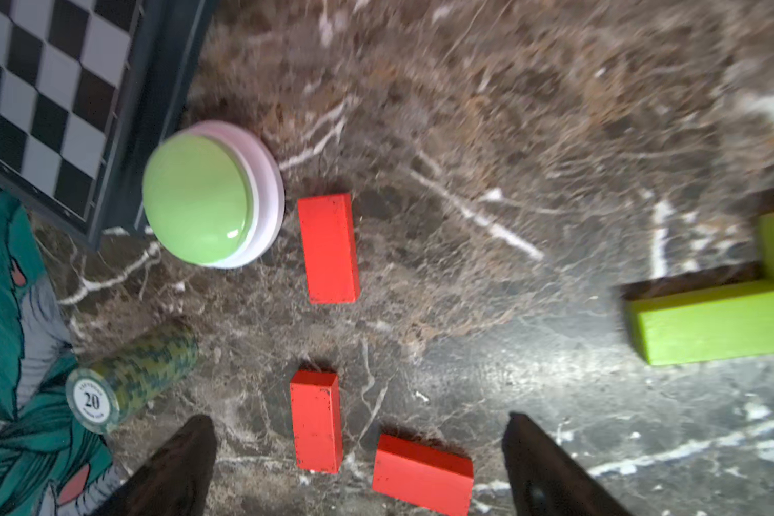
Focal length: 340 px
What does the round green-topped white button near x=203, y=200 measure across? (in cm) 8.3 cm
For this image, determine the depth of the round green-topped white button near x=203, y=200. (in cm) 19.6 cm
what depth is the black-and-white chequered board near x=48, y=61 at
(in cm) 20.2 cm
